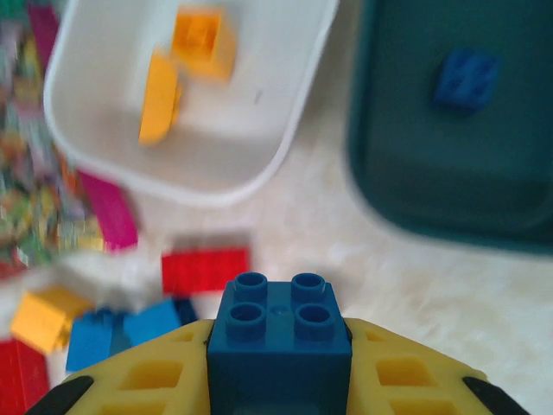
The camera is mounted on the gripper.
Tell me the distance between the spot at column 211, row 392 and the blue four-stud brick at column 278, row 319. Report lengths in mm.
about 26 millimetres
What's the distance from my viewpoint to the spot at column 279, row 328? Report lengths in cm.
about 7.7 centimetres
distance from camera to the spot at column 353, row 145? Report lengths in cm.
about 18.6 centimetres
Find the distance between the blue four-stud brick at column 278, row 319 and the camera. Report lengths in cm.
about 8.0 centimetres
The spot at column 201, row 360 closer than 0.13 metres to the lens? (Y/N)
Y
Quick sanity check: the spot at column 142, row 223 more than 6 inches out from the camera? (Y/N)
Y
